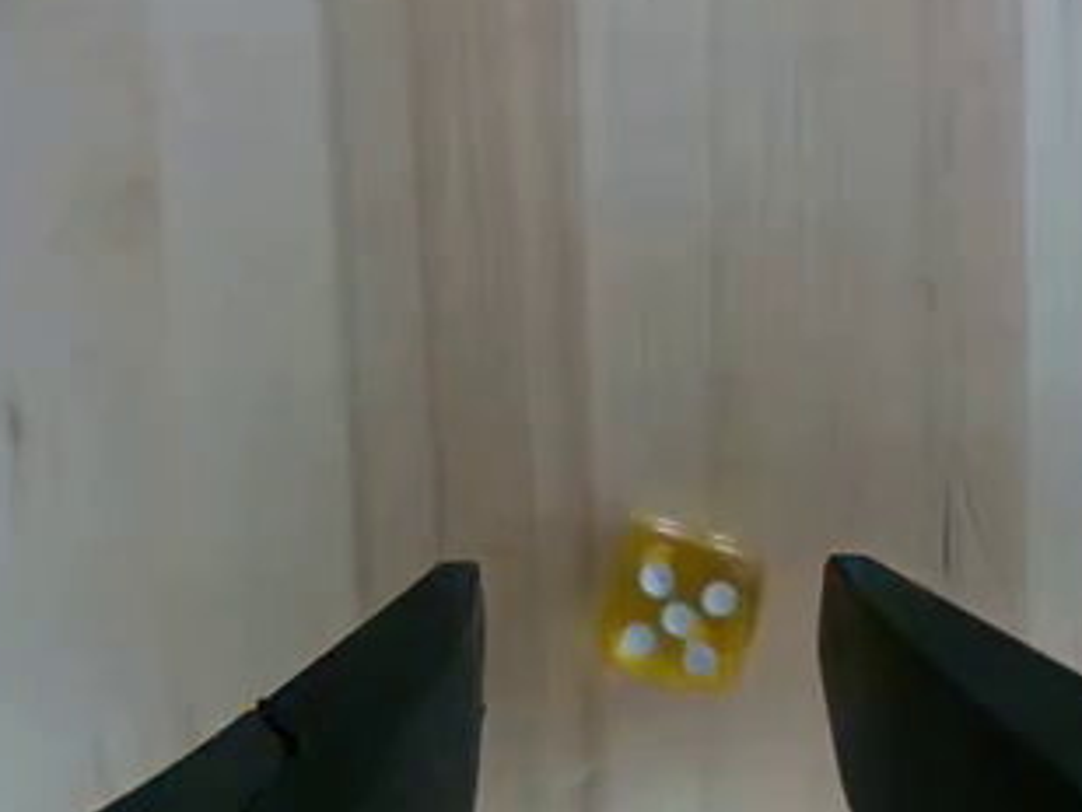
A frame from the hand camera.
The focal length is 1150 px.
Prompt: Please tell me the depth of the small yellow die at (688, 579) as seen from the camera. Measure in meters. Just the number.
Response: 0.116

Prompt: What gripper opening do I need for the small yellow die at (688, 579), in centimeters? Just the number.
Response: 1.5

